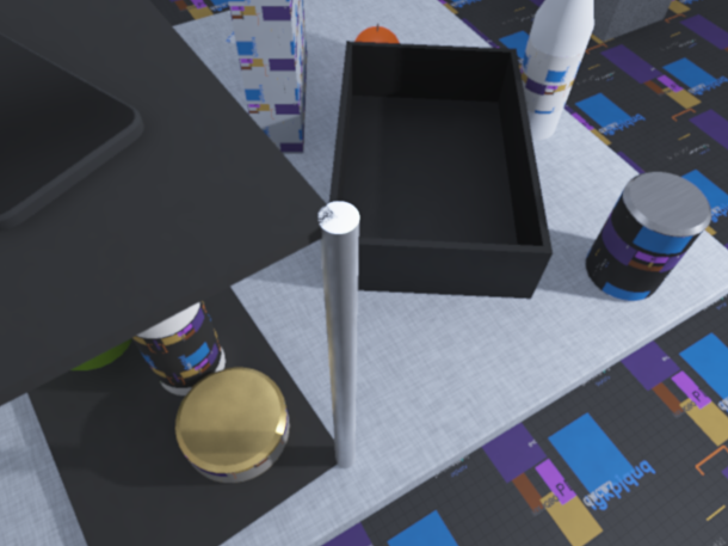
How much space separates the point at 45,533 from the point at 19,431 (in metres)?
0.090

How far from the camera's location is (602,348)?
53.6cm

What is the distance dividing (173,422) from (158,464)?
35 millimetres

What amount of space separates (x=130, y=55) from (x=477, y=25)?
2.002 meters

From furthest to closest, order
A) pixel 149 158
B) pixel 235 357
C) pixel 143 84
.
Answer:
pixel 235 357 > pixel 143 84 > pixel 149 158

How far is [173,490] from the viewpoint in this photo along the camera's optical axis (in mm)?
451

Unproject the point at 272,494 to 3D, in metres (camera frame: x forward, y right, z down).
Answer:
(0.450, -0.071, 0.171)

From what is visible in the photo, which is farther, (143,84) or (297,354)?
(297,354)

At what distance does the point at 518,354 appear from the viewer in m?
0.531

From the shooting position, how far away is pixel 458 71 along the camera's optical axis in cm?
69.6

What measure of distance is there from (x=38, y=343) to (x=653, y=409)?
130.6cm

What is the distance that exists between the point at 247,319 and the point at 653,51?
199.0 cm

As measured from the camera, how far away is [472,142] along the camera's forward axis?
687 millimetres

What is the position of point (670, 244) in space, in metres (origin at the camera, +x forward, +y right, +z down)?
(0.487, 0.259, -0.024)

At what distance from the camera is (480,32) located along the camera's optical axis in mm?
2028

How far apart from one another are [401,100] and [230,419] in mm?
459

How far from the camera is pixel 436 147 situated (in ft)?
2.236

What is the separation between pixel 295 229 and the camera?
221 mm

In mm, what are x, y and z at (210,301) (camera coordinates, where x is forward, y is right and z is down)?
(549, -145, 27)

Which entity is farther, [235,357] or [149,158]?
[235,357]

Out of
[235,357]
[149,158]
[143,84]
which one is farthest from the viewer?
[235,357]

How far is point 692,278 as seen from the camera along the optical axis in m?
0.583

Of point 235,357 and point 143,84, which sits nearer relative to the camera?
point 143,84
